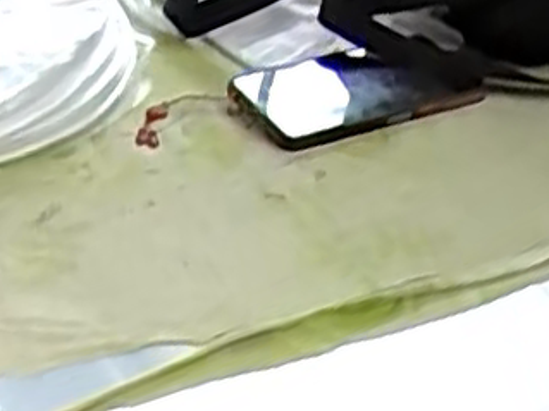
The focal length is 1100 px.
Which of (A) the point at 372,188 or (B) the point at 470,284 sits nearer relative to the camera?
(B) the point at 470,284

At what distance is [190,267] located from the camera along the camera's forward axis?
55.6 cm

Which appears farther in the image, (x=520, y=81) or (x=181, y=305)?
(x=520, y=81)

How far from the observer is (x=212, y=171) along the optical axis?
0.649 m

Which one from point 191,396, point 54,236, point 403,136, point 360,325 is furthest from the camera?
point 403,136

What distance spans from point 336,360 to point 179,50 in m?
0.358

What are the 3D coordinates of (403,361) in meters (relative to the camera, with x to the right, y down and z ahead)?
(0.057, 0.069, 0.496)

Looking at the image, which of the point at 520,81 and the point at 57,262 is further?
the point at 520,81

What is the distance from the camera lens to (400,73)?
0.765 metres

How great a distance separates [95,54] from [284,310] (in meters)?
0.258

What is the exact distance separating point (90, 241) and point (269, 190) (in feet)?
0.365

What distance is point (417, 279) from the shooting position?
0.566 meters

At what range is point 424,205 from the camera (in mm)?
624

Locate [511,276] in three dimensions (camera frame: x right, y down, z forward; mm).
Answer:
(119, 35, 568)

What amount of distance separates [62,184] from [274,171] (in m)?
0.125

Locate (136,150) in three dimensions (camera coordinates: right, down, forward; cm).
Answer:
(-8.4, -3.4, 67.1)

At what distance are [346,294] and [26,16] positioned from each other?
30.7 cm

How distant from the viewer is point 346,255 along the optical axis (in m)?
0.578

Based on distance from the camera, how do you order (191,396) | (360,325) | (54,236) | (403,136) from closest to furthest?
1. (191,396)
2. (360,325)
3. (54,236)
4. (403,136)

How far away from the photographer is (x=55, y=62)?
672 millimetres

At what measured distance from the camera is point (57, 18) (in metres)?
0.702

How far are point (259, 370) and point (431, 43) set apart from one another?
0.376 meters

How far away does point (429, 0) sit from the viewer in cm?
79.1
